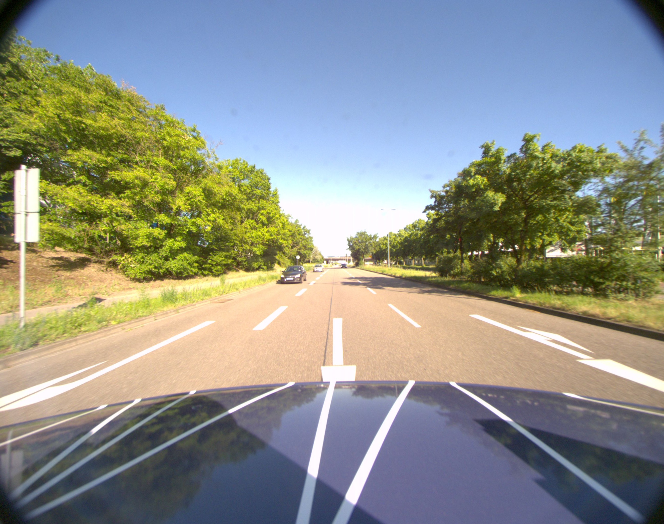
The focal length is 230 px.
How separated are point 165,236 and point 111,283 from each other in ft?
14.4

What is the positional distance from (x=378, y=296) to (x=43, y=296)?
13.0m

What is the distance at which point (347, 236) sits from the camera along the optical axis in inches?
2545

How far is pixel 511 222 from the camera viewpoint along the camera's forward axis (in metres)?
9.33

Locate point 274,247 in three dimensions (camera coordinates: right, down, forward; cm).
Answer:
(-830, -243, 3275)

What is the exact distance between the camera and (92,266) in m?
12.5

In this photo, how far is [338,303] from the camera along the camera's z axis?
366 inches

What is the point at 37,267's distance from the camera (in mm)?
10330

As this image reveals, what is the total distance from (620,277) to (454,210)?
8.64 meters

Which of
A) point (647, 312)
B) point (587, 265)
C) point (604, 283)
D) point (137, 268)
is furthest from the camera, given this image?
point (137, 268)

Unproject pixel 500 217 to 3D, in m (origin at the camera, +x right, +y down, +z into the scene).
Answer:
(7.45, -2.09, 10.41)

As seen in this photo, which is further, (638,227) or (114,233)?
(114,233)

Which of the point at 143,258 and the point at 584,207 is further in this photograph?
the point at 143,258

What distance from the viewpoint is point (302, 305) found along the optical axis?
947cm

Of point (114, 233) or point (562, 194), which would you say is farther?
point (114, 233)

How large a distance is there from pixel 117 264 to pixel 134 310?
9122 millimetres

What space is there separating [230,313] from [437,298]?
8100 millimetres

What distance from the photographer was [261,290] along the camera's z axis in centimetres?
1500

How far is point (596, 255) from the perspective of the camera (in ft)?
24.3

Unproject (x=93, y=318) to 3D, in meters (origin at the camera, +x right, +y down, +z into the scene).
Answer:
(-6.48, 1.45, 6.31)

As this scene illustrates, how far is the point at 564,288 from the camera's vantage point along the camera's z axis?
8.68m

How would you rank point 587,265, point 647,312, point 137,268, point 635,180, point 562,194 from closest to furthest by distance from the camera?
point 647,312, point 635,180, point 587,265, point 562,194, point 137,268

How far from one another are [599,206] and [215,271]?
22.5m
